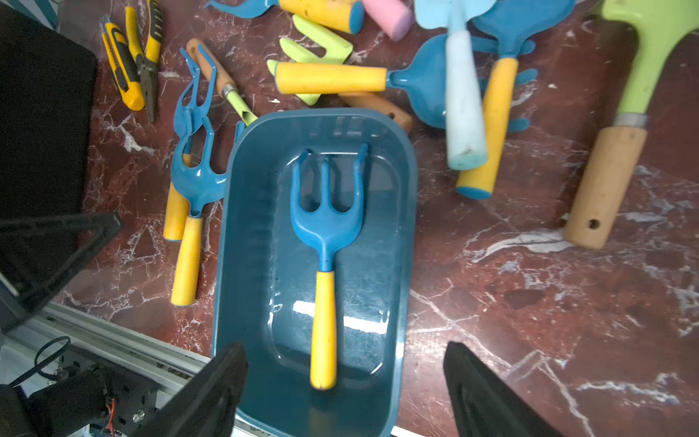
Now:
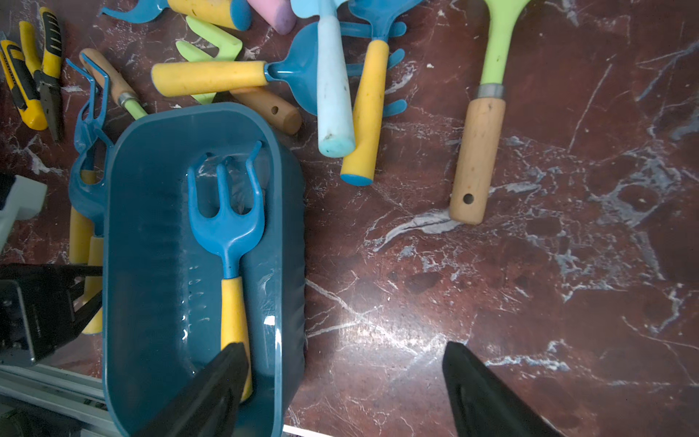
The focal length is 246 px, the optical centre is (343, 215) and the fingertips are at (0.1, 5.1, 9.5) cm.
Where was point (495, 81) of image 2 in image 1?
[638, 111]
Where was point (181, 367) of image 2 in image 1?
[266, 348]
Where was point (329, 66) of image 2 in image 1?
[466, 81]
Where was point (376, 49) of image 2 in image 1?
[508, 67]
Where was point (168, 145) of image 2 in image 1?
[281, 140]
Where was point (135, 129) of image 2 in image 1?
[262, 122]
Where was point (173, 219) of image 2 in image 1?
[268, 208]
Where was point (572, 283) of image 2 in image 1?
[692, 319]
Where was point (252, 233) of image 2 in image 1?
[349, 231]
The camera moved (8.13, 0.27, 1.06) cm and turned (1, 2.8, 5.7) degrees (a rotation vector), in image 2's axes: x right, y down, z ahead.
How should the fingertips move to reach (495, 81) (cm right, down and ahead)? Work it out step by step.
Match in image 1: (638, 111)
Lens distortion: small
With the camera's turn undone = (638, 111) rotated by (-1, -2.8, -5.7) degrees = (598, 95)
Shift in x = 598 − 495 = 103 px
Pixels from centre = 598 − 343 = 255 px
Depth = (focal length × move right − pixels from centre × move ahead) / shift = (246 × 8.13 − 255 × 1.06) / 103 = (1999.98 − 270.3) / 103 = 1729.68 / 103 = 16.8 cm
Right of the camera ≈ 10.4 cm
Down from the camera ≈ -8.5 cm
Offset = (right, down, depth) − fingertips = (10.4, -8.5, 16.8) − (0.1, 5.1, 9.5) = (10.3, -13.6, 7.3) cm
Between the fingers? no
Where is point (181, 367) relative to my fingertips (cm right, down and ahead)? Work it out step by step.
Match in image 1: (266, 348)
Lens distortion: small
With the camera's turn undone = (266, 348) rotated by (-1, -2.8, -5.7) degrees = (266, 364)
Shift in x = 266 − 181 = 85 px
Pixels from centre = 266 − 343 = -77 px
Depth = (focal length × move right − pixels from centre × move ahead) / shift = (246 × 8.13 − (-77) × 1.06) / 85 = (1999.98 − (-81.62)) / 85 = 2081.6 / 85 = 24.5 cm
Right of the camera ≈ -16.1 cm
Down from the camera ≈ 14.3 cm
Offset = (right, down, depth) − fingertips = (-16.1, 14.3, 24.5) − (0.1, 5.1, 9.5) = (-16.2, 9.2, 15.0) cm
Between the fingers? no
